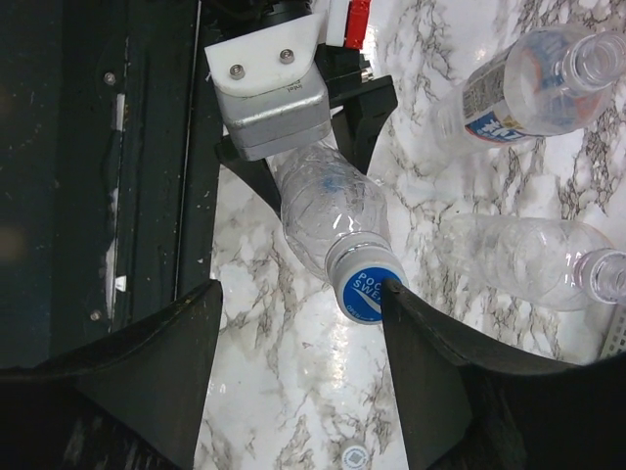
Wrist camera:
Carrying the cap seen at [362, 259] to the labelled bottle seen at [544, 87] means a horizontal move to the right in the frame.
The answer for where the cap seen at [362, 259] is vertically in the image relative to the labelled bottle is down.
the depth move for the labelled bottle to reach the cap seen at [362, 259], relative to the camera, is closer
